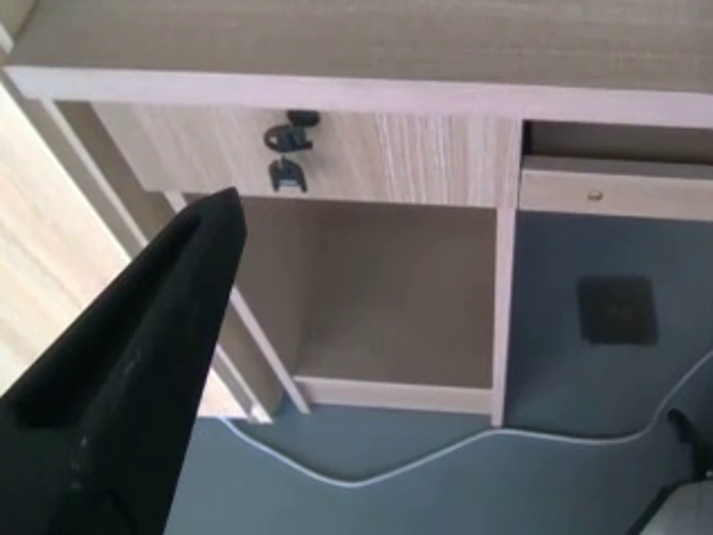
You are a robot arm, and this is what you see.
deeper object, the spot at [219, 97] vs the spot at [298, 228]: The spot at [298, 228].
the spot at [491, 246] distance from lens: 1018 millimetres.
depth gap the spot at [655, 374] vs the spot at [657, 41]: 587 millimetres.
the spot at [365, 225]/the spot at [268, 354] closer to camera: The spot at [268, 354].
